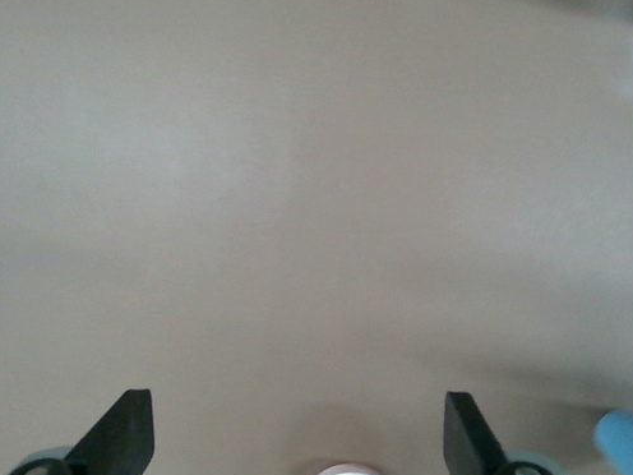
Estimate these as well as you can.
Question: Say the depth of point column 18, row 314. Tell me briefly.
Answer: Estimated at 23.4 inches.

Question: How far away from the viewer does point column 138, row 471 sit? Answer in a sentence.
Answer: I'd estimate 5.7 inches.

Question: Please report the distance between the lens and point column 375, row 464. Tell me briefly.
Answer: Somewhere near 23.2 inches.

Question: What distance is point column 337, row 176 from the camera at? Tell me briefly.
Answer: Estimated at 22.4 inches.

